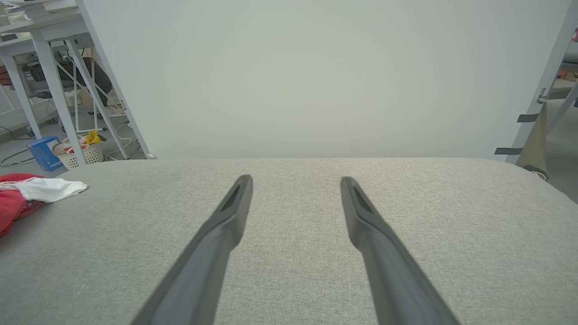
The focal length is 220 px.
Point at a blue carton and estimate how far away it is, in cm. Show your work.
Position in the image: (39, 147)
Endpoints: (40, 138), (54, 169)
Apparent size = sqrt((54 - 40)^2 + (169 - 138)^2) = 34 px
Physical size: about 21.2 cm
Distance from the camera = focal length * physical size / apparent size = 220 * 21.2 / 34 = 137.2 cm
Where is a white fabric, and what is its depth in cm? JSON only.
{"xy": [47, 190], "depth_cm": 39.9}
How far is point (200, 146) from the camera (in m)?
0.782
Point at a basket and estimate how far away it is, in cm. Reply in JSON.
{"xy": [91, 150], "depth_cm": 130.2}
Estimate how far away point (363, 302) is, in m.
0.209
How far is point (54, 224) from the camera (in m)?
0.351
